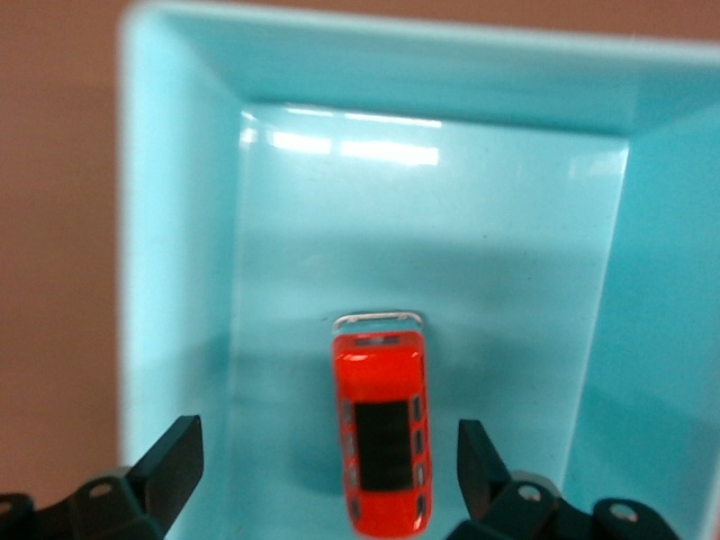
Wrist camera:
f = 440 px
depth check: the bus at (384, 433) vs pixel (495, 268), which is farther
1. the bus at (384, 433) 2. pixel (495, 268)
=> 2.
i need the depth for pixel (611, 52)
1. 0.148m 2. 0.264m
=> 1.
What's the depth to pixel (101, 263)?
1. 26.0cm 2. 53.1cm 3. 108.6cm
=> 1.
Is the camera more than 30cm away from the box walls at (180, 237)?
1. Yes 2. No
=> 2.
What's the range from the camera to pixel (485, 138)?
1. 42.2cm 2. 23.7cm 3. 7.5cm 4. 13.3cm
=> 2.
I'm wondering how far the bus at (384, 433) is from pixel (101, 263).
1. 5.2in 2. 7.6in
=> 2.
